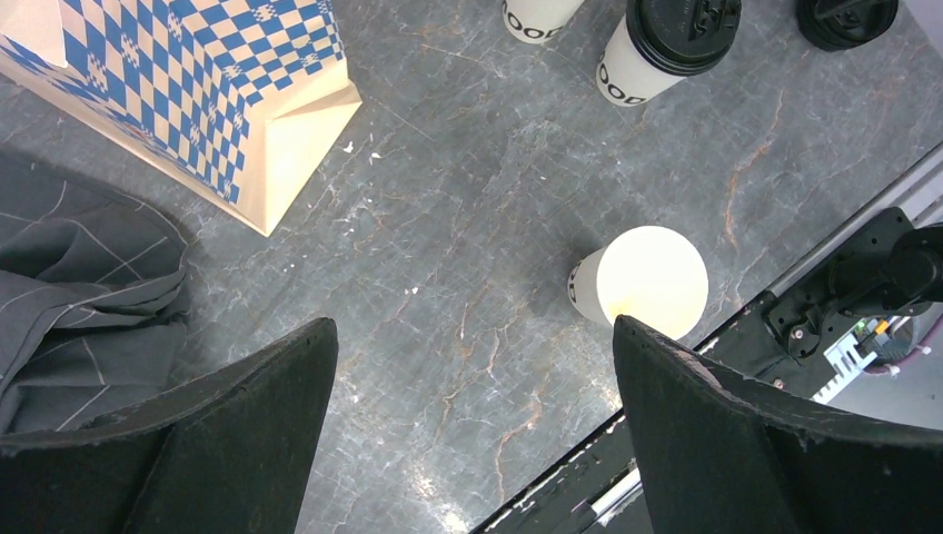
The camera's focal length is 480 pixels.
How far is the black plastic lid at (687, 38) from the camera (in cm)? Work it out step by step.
Physical size ≈ 7.7 cm
Endpoints: (632, 38), (733, 38)
Apparent size = 733 - 632 = 101 px
Distance = focal length × physical size / apparent size = 480 × 7.7 / 101 = 36.6 cm
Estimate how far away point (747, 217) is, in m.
0.493
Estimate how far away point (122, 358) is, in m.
0.322
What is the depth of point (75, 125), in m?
0.409
